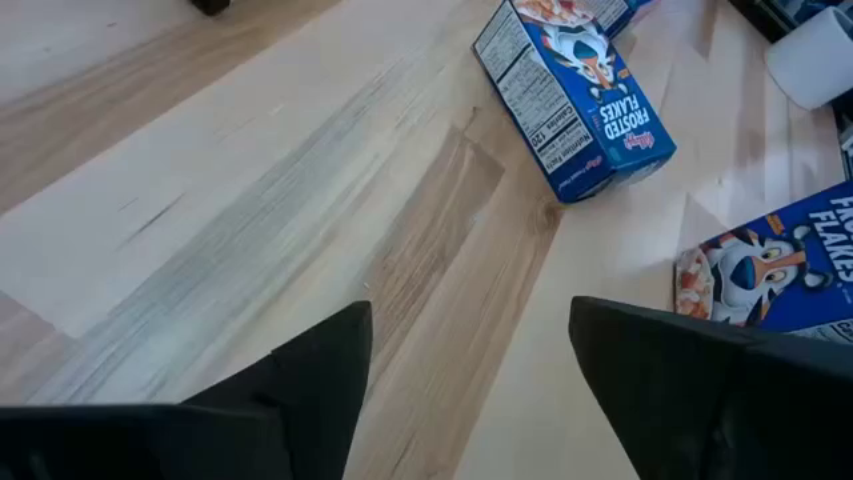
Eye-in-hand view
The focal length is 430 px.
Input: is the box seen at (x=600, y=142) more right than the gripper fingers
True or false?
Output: true
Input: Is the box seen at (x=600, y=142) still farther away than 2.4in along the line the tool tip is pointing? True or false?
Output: true
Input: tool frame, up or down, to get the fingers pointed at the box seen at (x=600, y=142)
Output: up
